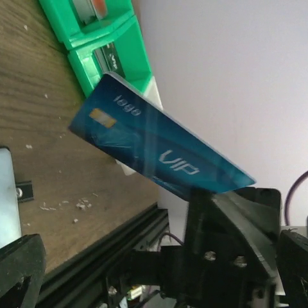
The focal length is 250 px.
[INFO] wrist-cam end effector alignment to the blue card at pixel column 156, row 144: left: 0.2 cm, then up: 2.7 cm
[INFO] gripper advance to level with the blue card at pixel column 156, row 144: 3.7 cm
